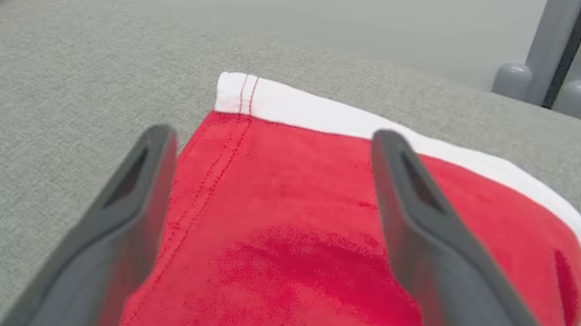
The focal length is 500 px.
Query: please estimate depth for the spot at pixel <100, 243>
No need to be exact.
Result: about 3 in
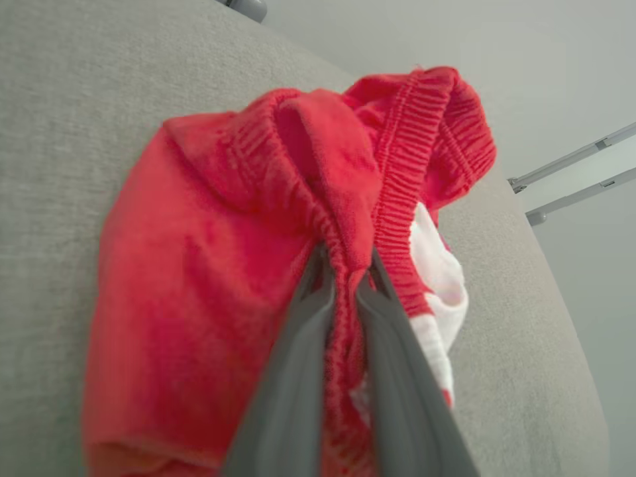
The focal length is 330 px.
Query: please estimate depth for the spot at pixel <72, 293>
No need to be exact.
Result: about 4 in
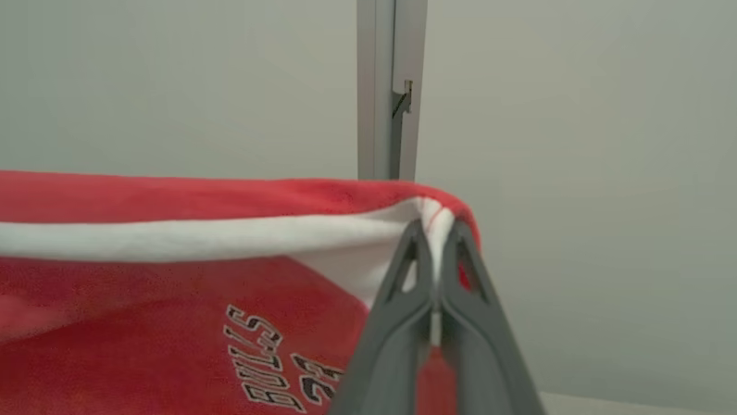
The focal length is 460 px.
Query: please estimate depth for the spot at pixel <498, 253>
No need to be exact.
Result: about 20 in
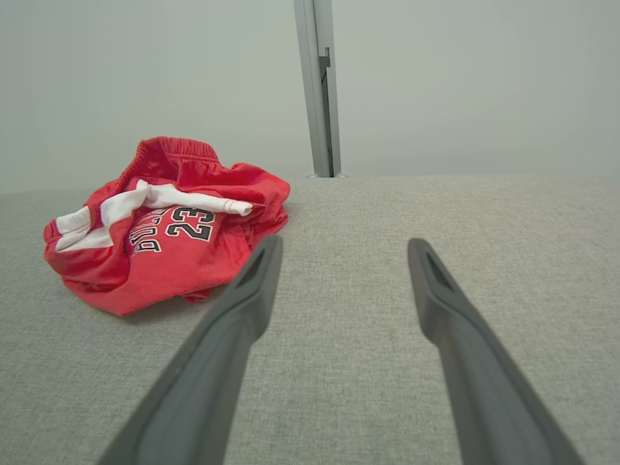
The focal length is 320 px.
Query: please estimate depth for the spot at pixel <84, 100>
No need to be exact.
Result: about 29 in
